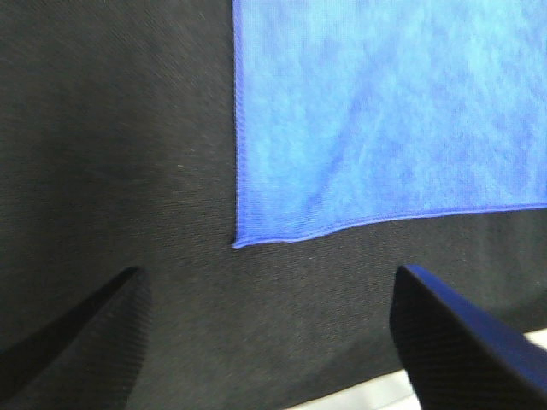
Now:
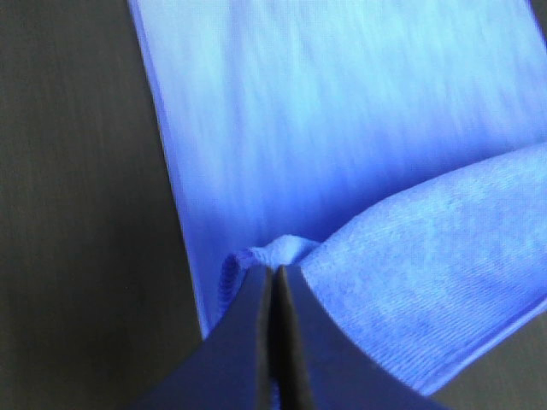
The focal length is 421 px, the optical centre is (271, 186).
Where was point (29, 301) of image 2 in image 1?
out of view
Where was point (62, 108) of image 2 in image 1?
out of view
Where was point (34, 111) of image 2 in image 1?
out of view
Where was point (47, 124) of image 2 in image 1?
out of view
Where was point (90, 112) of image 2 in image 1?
out of view
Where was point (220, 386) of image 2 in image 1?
on the gripper
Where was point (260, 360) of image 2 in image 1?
on the gripper
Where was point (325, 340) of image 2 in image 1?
on the gripper
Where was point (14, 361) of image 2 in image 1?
out of view
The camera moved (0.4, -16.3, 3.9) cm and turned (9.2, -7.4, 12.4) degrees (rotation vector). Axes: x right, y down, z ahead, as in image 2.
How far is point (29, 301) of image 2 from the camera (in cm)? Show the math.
Match in image 1: out of view, so can't triangulate
Depth ≈ 19.5 cm
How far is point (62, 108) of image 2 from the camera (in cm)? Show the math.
Match in image 1: out of view, so can't triangulate
Depth ≈ 21.9 cm
